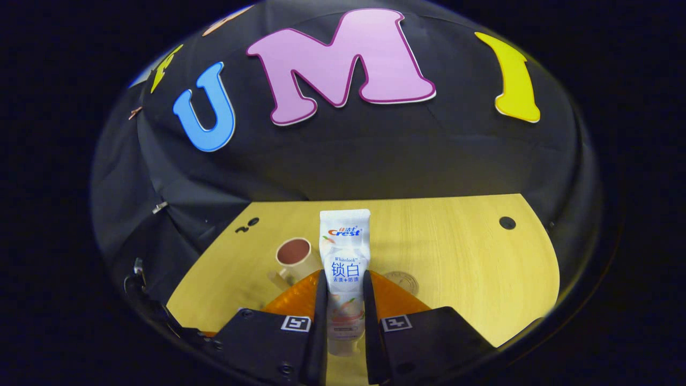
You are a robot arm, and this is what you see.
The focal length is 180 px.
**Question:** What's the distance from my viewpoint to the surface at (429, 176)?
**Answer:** 42.5 centimetres

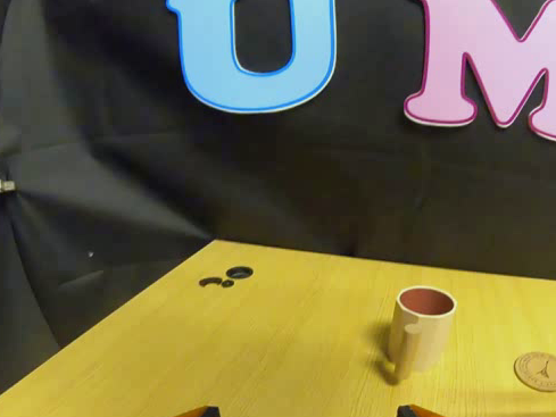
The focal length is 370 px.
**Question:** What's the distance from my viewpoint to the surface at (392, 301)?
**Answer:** 57.7 centimetres

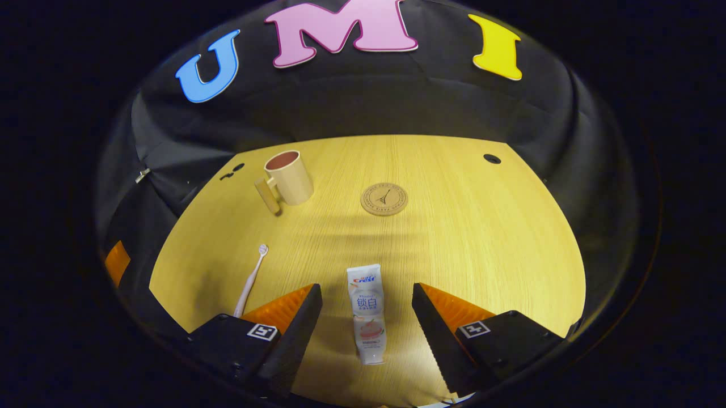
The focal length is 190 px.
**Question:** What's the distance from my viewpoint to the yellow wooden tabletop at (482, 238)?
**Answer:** 26.3 centimetres

